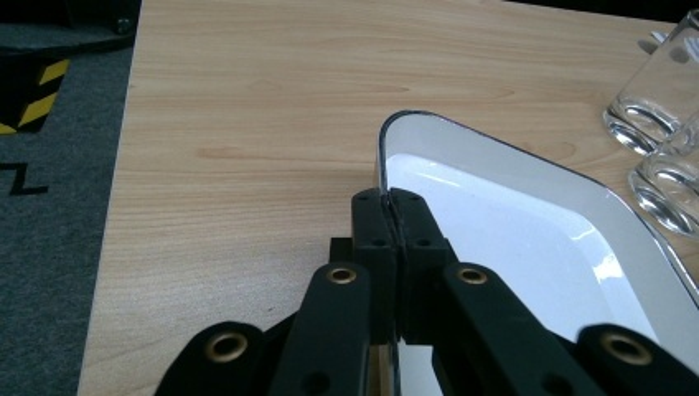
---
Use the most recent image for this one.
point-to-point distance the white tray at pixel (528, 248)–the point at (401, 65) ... 17.0 centimetres.
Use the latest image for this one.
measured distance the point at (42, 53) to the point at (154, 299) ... 133.0 centimetres.
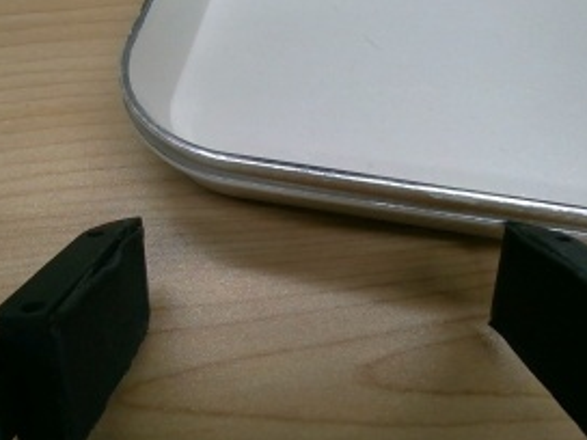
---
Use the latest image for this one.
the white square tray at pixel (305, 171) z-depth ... 9.1 centimetres.
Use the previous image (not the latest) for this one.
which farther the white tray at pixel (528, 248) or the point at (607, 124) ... The point at (607, 124).
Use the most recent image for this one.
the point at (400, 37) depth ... 14.6 centimetres.
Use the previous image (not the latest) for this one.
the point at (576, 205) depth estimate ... 20.5 centimetres.
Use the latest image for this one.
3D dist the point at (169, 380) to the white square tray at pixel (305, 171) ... 5.1 centimetres.
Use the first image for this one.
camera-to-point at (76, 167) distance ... 87.7 centimetres.
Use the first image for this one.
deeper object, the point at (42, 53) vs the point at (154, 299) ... The point at (42, 53).
